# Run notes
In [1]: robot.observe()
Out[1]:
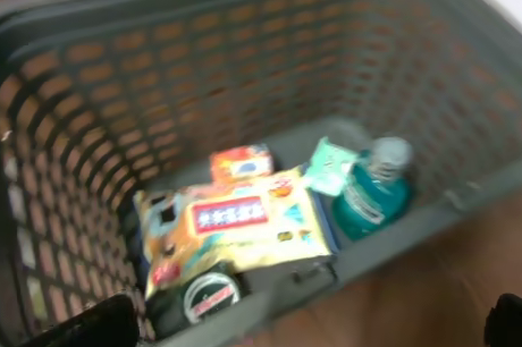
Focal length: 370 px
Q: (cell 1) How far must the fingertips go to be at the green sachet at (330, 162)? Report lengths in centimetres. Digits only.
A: 40.1
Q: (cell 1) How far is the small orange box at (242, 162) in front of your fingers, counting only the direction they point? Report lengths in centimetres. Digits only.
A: 35.7
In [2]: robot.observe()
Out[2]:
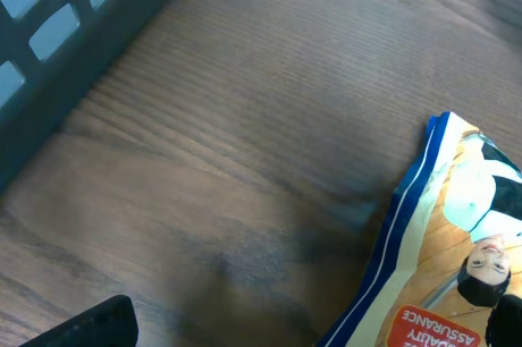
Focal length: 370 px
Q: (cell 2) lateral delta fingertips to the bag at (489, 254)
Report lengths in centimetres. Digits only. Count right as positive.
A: 6.6
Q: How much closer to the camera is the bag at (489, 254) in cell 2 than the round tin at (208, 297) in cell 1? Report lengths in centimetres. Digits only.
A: 25.5
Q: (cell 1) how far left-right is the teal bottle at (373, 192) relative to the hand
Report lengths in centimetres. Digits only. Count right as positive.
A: 6.3
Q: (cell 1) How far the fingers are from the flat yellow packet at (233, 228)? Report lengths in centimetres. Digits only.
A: 33.5
